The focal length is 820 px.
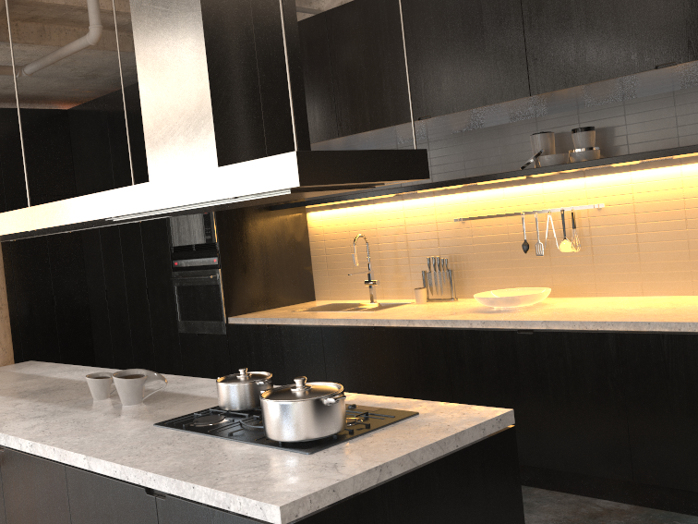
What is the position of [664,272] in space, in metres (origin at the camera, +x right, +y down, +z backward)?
(1.92, 0.06, -5.10)

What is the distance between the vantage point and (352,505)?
6.90ft

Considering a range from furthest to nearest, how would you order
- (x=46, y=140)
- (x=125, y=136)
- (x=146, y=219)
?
(x=46, y=140) > (x=125, y=136) > (x=146, y=219)

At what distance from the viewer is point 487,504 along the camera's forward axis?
8.27 feet

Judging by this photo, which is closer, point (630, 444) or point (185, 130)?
point (185, 130)

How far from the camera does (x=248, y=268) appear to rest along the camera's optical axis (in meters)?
6.72

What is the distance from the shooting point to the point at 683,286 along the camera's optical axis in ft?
16.5

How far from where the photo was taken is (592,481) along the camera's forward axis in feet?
14.7

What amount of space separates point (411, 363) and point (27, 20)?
3698 millimetres

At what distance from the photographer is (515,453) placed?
2.64 meters

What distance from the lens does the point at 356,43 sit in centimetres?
526

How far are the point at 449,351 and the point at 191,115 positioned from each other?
9.60 ft

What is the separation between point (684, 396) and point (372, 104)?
2.50 m

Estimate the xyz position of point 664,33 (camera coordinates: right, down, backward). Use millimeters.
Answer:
(1491, -1081, -3934)

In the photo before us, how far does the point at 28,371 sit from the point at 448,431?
118 inches

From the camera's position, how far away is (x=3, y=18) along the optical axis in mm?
5723

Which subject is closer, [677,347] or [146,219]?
[146,219]

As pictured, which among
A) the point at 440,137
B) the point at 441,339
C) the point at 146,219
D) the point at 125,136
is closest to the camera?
the point at 146,219

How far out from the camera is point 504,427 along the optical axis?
2.61 m

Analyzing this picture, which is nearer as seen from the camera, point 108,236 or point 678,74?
point 678,74

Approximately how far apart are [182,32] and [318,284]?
4.82 m

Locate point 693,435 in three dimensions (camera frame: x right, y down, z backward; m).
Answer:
(1.66, 0.83, -4.05)

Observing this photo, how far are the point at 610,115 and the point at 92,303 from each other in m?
5.18
